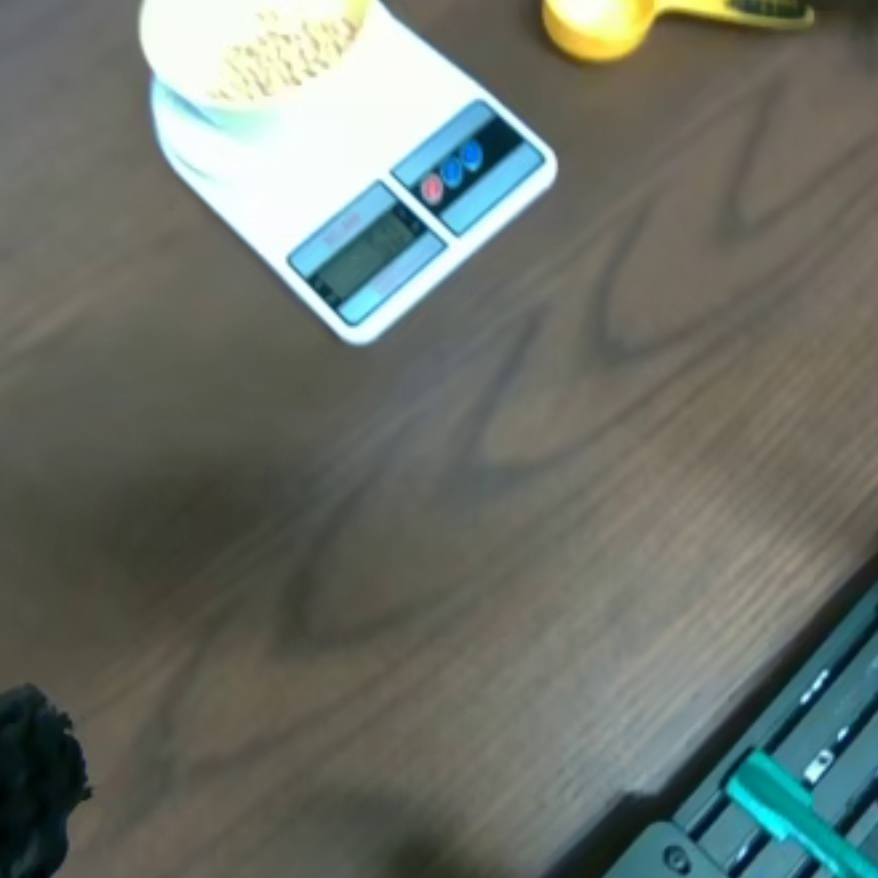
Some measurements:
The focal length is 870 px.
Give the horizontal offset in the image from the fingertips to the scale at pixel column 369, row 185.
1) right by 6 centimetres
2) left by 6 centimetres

2)

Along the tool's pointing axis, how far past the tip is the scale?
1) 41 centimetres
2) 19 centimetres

1)

